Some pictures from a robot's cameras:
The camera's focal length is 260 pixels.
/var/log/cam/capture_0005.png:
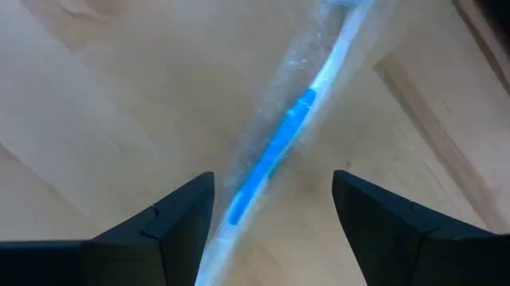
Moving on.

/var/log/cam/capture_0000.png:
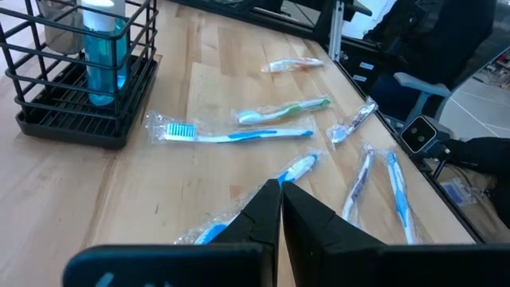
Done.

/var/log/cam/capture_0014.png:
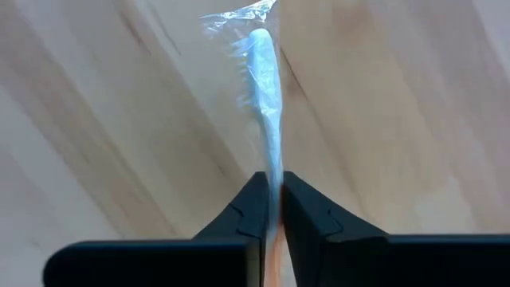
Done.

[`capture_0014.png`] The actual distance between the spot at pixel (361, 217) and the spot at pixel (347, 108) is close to 2.2 inches.
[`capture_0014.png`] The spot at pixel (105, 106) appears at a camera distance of 4.8 inches.
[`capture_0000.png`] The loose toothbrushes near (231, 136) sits 11.7 inches from the camera.
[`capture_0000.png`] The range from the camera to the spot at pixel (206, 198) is 9.0 inches.
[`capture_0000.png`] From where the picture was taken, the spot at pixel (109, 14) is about 8.2 inches away.
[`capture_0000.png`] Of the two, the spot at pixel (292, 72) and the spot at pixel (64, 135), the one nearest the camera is the spot at pixel (64, 135).
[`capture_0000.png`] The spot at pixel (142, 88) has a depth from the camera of 11.8 inches.
